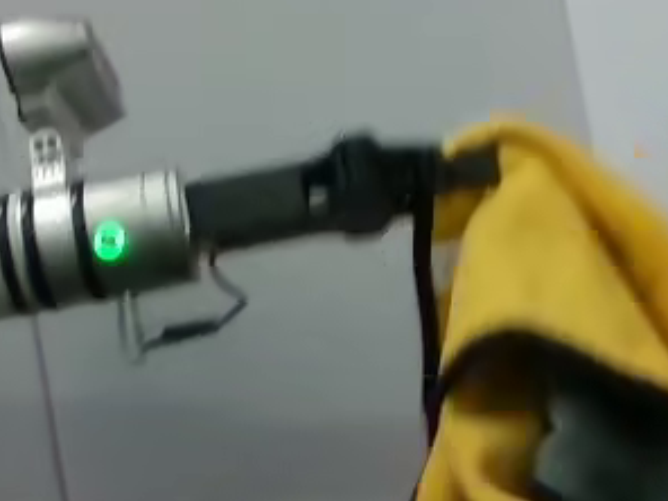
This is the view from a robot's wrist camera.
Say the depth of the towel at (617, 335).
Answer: approx. 0.562 meters
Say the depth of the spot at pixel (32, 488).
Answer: approx. 0.751 meters
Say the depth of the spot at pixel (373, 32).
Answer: approx. 0.883 meters
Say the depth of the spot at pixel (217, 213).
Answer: approx. 0.614 meters
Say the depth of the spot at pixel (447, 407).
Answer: approx. 0.584 meters
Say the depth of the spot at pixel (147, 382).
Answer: approx. 0.784 meters
